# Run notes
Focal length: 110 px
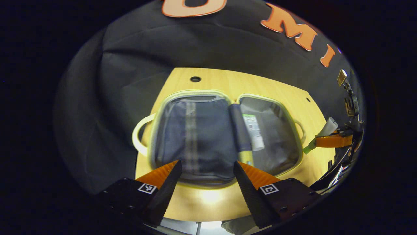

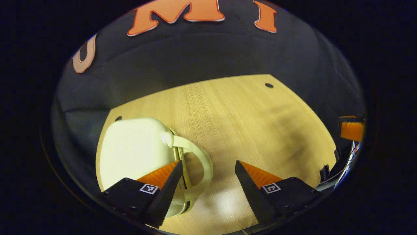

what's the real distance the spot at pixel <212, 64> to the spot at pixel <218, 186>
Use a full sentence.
Going straight from the spot at pixel <212, 64> to the spot at pixel <218, 186> covers 54.0 cm.

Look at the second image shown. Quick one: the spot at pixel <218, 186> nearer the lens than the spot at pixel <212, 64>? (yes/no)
yes

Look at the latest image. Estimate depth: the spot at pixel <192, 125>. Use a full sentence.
The depth of the spot at pixel <192, 125> is 38.4 cm.

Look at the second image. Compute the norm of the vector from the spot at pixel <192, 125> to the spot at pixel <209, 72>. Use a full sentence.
Measured point to point, the spot at pixel <192, 125> and the spot at pixel <209, 72> are 30.7 cm apart.

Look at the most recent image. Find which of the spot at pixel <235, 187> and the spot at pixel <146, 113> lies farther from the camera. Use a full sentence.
Between the spot at pixel <146, 113> and the spot at pixel <235, 187>, the one that lies farther from the camera is the spot at pixel <146, 113>.

